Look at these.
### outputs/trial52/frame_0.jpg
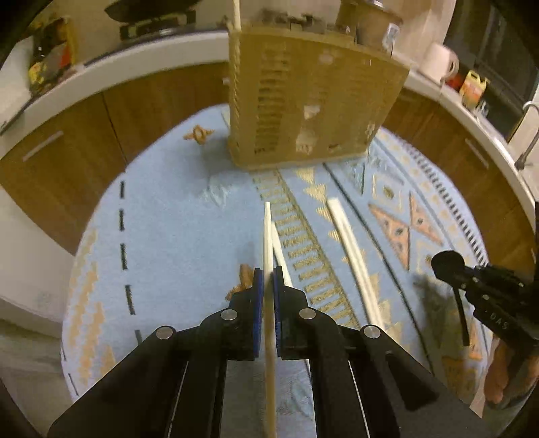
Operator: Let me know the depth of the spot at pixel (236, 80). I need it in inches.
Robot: ~5.3 in.
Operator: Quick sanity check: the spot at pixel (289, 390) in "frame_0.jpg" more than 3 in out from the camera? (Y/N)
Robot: Y.
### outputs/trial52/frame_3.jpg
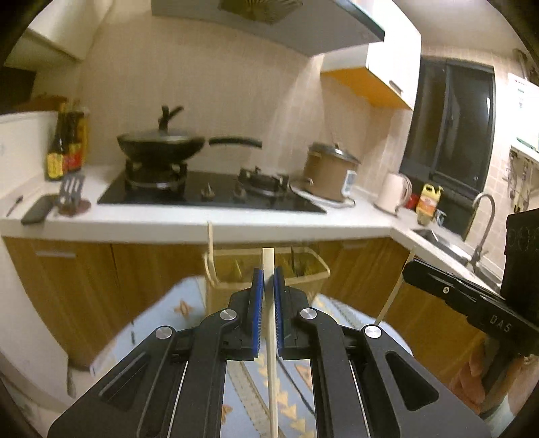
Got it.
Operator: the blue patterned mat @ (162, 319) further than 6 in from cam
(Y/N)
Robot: Y.
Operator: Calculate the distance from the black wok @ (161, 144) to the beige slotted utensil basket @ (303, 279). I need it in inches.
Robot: ~19.5 in.
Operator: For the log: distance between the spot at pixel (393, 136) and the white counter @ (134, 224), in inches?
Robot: ~59.6 in.
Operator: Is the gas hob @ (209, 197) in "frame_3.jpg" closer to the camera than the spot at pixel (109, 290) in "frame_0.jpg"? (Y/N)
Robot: N.
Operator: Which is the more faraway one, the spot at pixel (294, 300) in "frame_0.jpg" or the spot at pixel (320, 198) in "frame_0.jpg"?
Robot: The spot at pixel (320, 198) in "frame_0.jpg".
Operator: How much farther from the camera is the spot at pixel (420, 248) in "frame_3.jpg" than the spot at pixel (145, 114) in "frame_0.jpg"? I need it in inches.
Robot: 16.0 in.
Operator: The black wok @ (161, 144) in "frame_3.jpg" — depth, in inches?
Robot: ~19.1 in.
